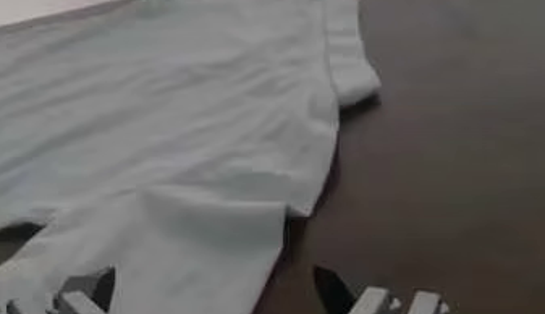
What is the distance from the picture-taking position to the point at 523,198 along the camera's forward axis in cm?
27.0

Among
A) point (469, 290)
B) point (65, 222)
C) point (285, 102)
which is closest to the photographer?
point (469, 290)

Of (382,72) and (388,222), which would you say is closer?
(388,222)

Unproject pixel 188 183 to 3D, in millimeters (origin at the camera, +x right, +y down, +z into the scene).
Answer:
(-51, 16, 317)

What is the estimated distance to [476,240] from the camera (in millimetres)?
250

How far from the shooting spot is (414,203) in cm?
27.6

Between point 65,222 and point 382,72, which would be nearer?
point 65,222

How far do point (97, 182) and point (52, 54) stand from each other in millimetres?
273

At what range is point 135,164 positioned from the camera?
0.343m

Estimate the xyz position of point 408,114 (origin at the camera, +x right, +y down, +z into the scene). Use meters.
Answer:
(0.082, -0.027, 0.345)

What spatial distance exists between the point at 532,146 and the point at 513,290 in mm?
103

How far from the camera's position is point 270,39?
0.478 m

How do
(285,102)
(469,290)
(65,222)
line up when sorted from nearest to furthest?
(469,290) < (65,222) < (285,102)

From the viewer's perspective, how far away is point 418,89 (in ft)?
1.209

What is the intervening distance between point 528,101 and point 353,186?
127 millimetres

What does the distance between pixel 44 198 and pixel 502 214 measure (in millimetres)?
259

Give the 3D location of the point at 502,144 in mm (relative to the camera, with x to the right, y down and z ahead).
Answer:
(121, -7, 306)

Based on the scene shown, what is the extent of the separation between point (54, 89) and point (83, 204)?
0.198 meters

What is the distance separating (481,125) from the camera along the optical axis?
0.325m

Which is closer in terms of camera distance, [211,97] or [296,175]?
[296,175]

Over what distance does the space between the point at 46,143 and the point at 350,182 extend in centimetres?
22.6

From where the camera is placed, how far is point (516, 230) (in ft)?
0.828

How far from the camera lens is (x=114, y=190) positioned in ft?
1.050
